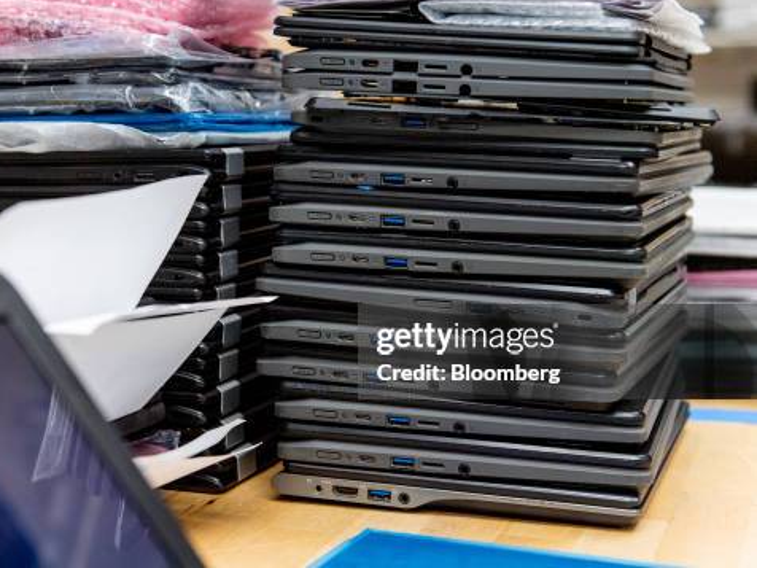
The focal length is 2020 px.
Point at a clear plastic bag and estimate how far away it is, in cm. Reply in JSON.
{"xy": [72, 101], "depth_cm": 124.3}
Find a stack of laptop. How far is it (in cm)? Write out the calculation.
Pixel: (482, 252)
Edges: (473, 509), (492, 32)
Apparent size = √((492 - 473)² + (509 - 32)²) = 477 px
Real size ≈ 27.8 cm
Depth = focal length · real size / apparent size = 2020 · 27.8 / 477 = 117.7 cm
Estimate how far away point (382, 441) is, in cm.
119.8
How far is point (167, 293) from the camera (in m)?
1.21
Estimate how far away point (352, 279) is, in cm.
120.1
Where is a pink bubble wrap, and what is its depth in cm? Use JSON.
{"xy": [94, 2], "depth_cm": 126.3}
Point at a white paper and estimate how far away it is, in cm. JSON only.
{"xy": [85, 248], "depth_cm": 103.6}
